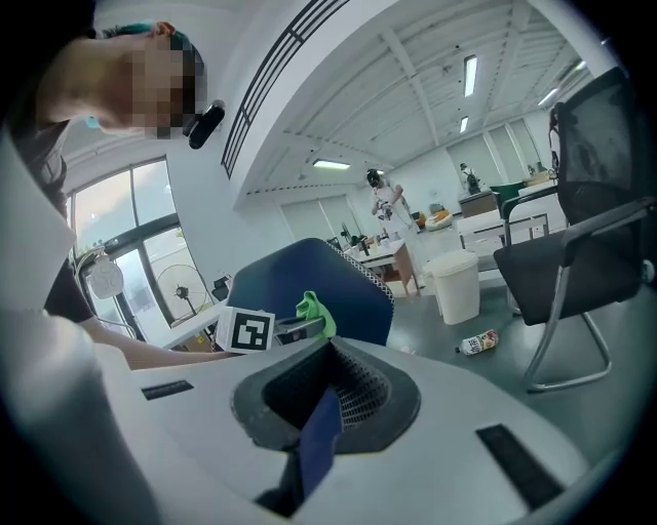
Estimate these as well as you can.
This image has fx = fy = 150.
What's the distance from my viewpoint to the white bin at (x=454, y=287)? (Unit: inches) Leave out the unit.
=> 29.0
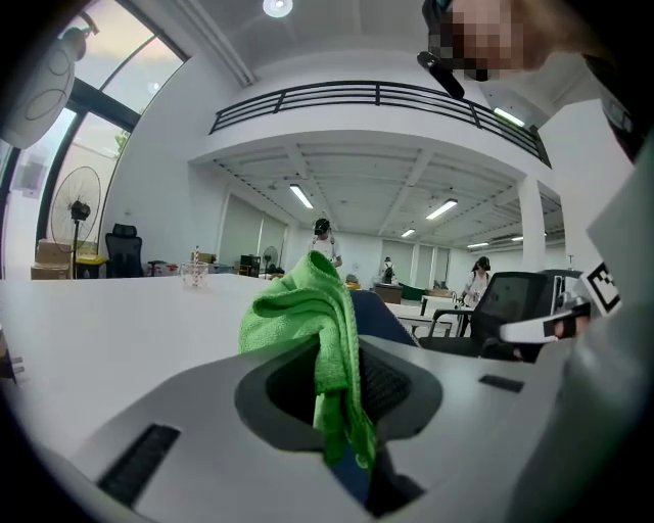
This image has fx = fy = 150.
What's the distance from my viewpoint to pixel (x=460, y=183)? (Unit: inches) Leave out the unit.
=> 84.2
